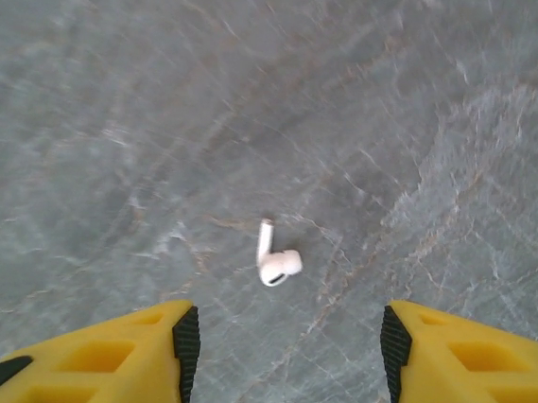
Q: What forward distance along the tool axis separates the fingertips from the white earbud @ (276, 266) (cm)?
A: Around 8.0 cm forward.
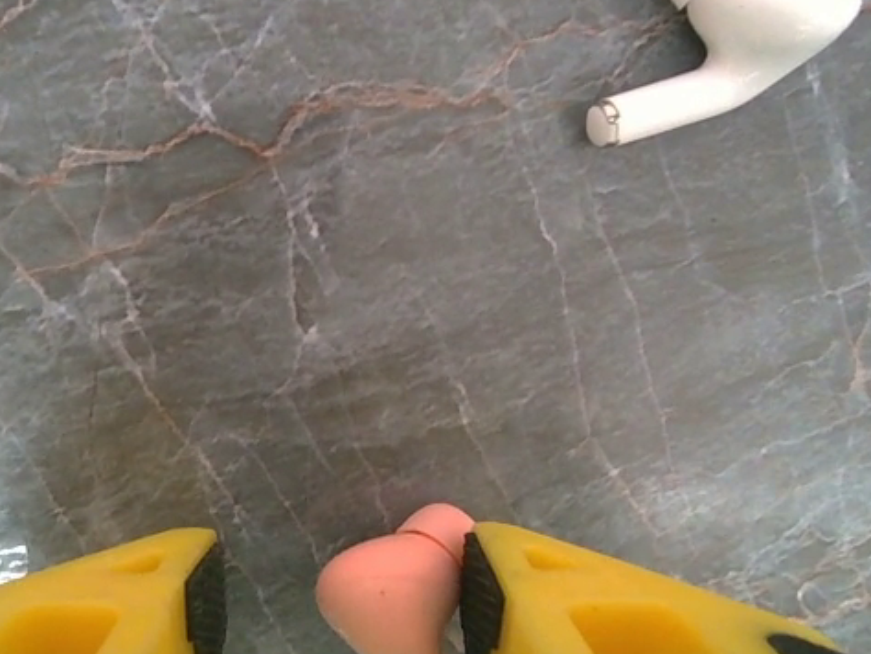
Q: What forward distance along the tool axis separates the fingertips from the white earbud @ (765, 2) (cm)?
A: Around 2.1 cm forward.
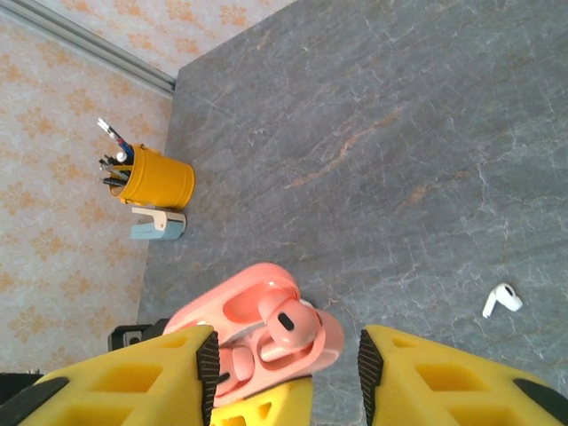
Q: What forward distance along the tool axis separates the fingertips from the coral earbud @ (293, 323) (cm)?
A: Around 1.6 cm forward.
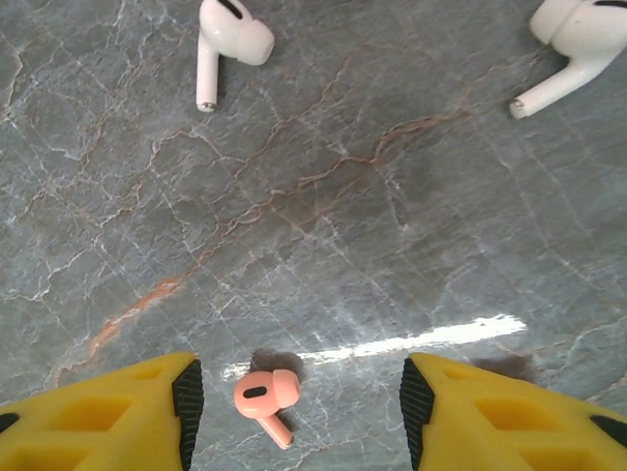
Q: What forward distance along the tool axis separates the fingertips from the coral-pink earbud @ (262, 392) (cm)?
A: Around 2.8 cm forward.
